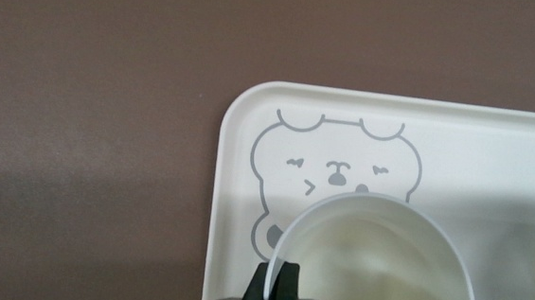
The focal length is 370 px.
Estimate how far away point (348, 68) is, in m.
0.227
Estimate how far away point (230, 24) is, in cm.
22.2
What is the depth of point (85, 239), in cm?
20.3
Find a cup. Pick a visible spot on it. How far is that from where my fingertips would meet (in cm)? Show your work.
Where the fingertips would meet: pixel (275, 298), depth ≈ 16.4 cm
Cup: pixel (369, 254), depth ≈ 19.6 cm
Forward = object depth - fingertip depth = 19.6 - 16.4 = 3.2 cm
Right of the fingertips ≈ 4.8 cm
Down from the fingertips ≈ -1.2 cm
Distance = √(forward² + right² + down²) = √(3.2² + 4.8² + (-1.2)²) = 5.9 cm
